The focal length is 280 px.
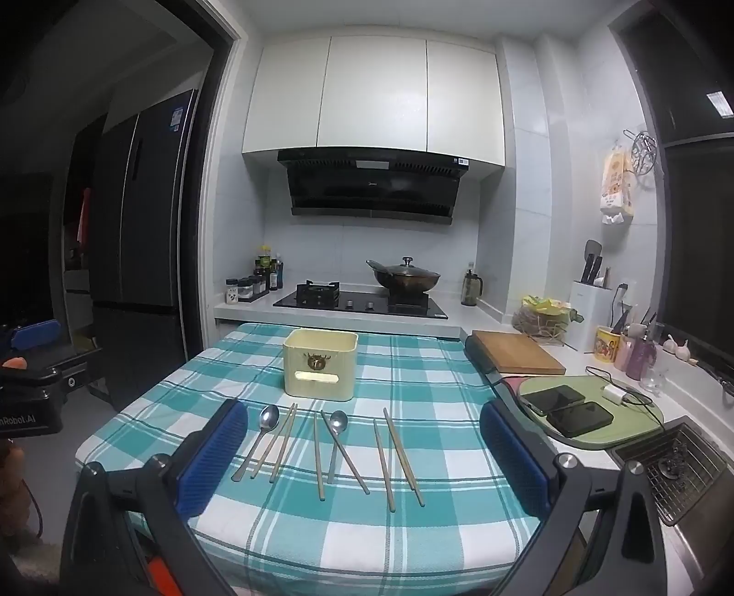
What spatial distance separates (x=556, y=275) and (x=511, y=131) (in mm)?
672

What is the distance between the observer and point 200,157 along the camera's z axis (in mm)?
866

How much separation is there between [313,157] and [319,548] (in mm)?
1337

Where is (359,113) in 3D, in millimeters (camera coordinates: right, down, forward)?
(-11, -926, 1038)

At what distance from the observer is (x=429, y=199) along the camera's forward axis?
1331 millimetres

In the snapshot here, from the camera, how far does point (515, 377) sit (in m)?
0.608

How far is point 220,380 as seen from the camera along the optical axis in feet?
2.097

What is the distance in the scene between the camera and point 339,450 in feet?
1.493

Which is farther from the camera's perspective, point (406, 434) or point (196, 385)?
point (196, 385)

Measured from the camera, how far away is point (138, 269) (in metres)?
1.034

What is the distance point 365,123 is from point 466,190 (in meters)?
0.722

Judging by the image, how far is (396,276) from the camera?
119.8 centimetres

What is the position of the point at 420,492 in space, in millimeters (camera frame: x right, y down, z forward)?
(89, 265, 363)

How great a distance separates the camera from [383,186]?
51.89 inches

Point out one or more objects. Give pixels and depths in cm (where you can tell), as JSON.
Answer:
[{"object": "cream utensil box", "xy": [321, 367], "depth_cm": 59.2}, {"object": "sink", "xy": [678, 463]}, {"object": "teal checked tablecloth", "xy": [426, 367], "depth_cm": 80.8}, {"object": "wooden cutting board", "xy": [515, 352], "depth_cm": 73.6}, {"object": "green mat", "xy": [604, 437]}]

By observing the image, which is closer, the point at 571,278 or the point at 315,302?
the point at 571,278

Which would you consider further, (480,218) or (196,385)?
(480,218)

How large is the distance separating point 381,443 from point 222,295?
1.009 metres
